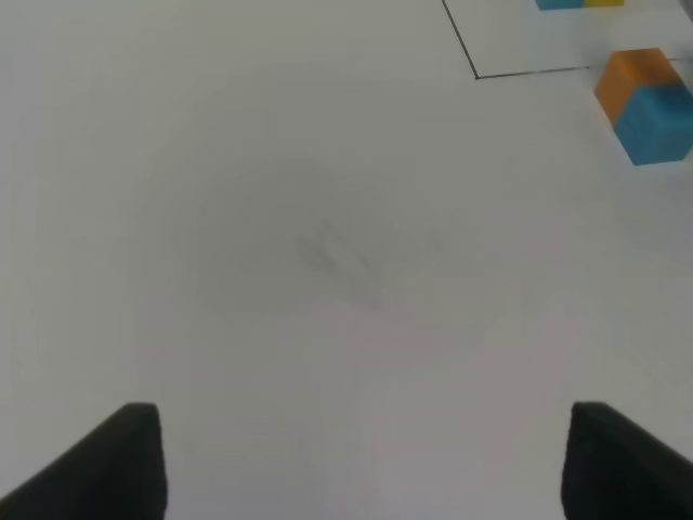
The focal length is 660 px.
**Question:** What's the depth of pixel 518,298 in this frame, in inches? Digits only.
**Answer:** 16.4

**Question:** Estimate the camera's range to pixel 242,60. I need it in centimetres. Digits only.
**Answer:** 53.4

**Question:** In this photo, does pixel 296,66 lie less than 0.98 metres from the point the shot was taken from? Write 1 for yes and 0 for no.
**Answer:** 1

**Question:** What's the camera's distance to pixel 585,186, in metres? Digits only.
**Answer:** 0.472

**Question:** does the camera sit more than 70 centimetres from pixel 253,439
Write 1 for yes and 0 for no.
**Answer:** 0

